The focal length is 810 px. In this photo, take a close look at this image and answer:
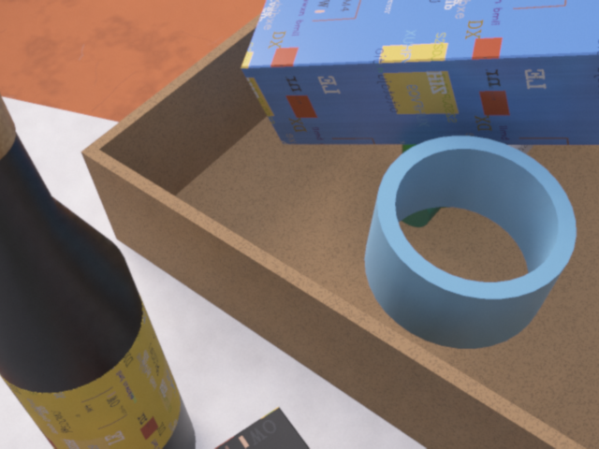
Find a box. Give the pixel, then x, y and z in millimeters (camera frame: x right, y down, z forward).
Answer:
[463, 71], at (78, -72, 383)

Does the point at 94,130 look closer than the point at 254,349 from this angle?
No

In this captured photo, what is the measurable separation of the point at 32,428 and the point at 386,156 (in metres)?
0.261

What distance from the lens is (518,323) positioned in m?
0.377

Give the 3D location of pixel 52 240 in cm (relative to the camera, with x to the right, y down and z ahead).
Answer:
(-8.0, 0.5, 26.8)

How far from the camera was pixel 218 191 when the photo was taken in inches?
20.09

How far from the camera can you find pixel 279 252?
0.476m

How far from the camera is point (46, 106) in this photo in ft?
1.913

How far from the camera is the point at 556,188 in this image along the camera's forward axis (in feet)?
1.256

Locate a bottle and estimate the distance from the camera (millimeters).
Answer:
(45, 284), 270 millimeters

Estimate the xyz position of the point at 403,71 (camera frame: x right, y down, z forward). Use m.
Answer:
(0.051, -0.074, 0.394)

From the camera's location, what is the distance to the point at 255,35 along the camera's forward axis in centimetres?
43.3

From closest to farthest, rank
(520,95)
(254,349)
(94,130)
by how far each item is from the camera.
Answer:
(520,95), (254,349), (94,130)

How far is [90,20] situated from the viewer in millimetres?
645

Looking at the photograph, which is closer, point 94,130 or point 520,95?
point 520,95

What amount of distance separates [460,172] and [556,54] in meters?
0.078

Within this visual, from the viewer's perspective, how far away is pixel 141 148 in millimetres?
465

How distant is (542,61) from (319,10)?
0.124 meters

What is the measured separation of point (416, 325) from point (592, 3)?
0.169 metres
